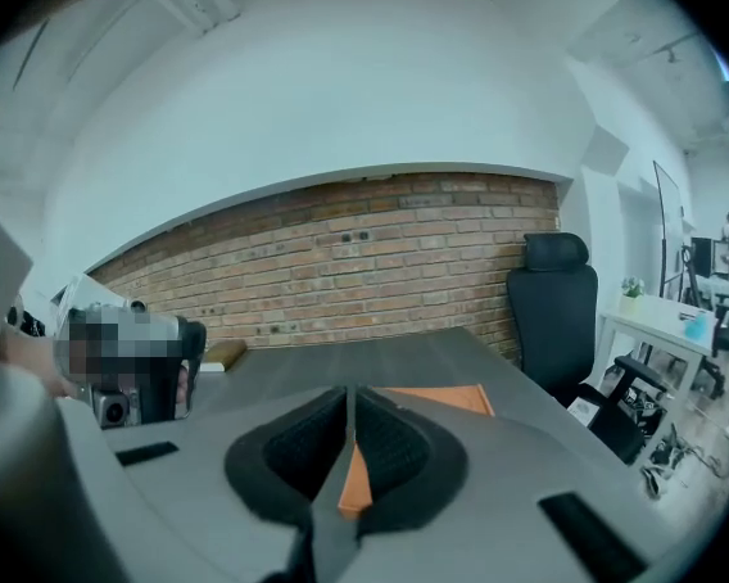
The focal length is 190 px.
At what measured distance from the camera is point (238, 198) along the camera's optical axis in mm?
631

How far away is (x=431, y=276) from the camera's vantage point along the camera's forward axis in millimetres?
786

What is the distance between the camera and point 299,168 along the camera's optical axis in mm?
585

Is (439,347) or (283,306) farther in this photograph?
(283,306)

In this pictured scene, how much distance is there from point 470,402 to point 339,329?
59.7 centimetres

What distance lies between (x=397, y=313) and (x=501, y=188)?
29.02 inches

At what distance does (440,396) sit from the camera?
1.162 feet

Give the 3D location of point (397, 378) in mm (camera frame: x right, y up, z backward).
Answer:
(100, -258, -546)

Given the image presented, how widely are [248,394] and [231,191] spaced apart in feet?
2.375

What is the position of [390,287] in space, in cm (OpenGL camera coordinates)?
(10.8, 1.9, -79.3)

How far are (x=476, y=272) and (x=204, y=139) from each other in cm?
131.6

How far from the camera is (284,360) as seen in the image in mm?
713

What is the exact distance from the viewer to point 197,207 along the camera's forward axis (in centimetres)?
59.7

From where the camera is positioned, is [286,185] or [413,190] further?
[413,190]

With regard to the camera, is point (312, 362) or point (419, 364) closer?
point (419, 364)

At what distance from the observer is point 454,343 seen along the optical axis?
0.690 m

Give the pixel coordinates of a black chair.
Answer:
(556, 304)

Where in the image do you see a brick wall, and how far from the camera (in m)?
(365, 251), 0.769 m

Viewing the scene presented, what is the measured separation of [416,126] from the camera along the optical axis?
1.842 ft
